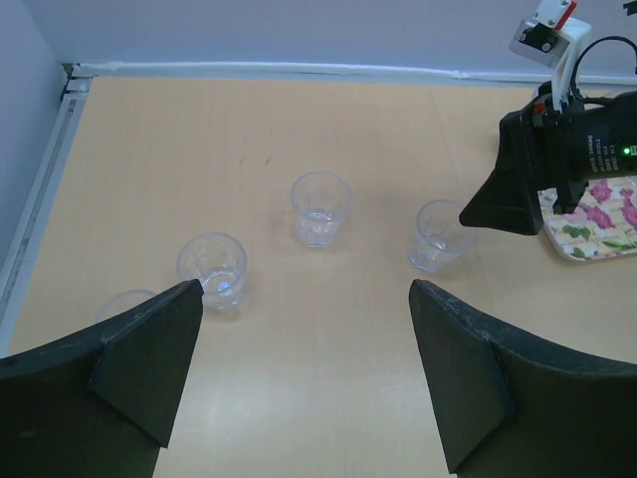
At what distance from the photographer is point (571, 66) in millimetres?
292

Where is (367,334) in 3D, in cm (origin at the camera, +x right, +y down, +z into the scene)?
(4.9, 9.4, 40.9)

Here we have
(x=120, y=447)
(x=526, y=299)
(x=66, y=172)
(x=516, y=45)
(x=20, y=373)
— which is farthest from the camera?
(x=66, y=172)

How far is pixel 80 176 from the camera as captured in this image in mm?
474

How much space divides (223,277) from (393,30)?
0.436 m

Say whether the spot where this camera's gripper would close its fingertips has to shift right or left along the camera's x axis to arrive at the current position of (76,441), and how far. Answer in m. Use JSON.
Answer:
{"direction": "left", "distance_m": 0.041}

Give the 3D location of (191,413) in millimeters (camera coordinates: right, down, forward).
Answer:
(-121, 157, 359)

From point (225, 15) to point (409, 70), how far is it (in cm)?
29.2

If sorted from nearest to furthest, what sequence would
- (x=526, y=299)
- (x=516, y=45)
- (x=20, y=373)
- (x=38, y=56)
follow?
(x=20, y=373) → (x=516, y=45) → (x=526, y=299) → (x=38, y=56)

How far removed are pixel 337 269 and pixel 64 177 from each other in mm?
352

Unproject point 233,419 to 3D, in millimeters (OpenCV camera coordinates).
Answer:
(-82, 163, 360)

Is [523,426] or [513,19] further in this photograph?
[513,19]

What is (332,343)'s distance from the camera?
1.318ft

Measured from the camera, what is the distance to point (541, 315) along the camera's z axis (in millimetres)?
436

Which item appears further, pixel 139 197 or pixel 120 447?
pixel 139 197

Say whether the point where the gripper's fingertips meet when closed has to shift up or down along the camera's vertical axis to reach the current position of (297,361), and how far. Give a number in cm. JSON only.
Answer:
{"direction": "down", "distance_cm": 10.1}

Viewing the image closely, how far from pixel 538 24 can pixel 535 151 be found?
9.3 centimetres

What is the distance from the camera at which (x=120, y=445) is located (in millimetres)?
90

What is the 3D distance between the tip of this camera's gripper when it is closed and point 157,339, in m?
0.058

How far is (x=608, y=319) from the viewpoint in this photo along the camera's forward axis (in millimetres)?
440

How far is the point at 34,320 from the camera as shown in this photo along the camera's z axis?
1.272 ft

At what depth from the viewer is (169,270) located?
0.425 meters

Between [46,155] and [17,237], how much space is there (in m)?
0.122

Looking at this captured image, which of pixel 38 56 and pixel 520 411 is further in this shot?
pixel 38 56

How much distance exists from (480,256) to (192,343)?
0.404 m

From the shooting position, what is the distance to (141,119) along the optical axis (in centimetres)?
52.6

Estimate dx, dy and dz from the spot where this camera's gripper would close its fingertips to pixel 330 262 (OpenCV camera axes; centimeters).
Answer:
(1.7, 0.4, 29.6)
